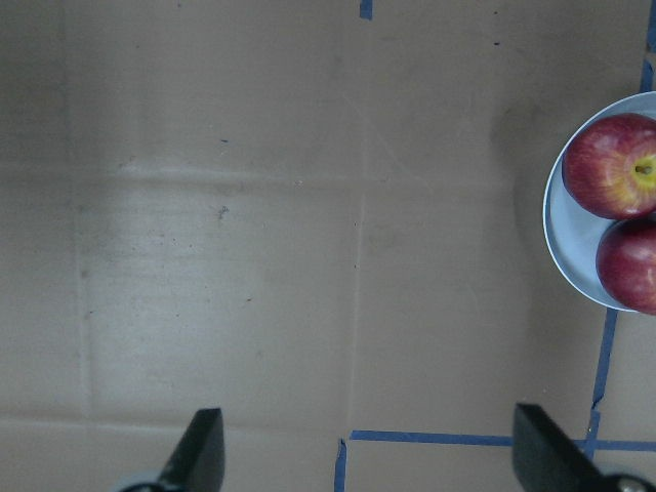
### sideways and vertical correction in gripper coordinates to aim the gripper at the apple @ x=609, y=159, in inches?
Right: 7.3 inches; up: 4.1 inches

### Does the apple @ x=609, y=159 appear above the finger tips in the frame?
Yes

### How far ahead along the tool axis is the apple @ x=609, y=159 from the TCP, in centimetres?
18.7 centimetres

